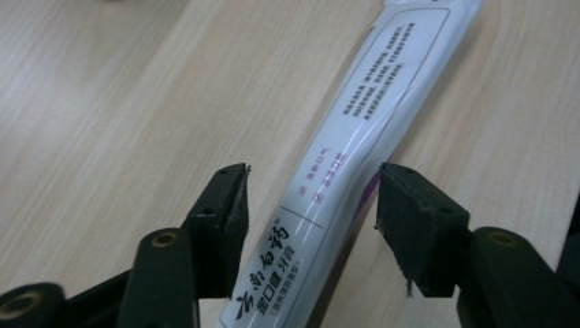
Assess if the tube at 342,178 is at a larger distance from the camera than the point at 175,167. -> No.
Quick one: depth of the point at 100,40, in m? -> 0.177
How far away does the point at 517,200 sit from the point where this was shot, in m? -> 0.119
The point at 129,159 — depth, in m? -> 0.152
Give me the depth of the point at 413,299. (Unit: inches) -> 4.5
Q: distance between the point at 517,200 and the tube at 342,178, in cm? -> 7.5
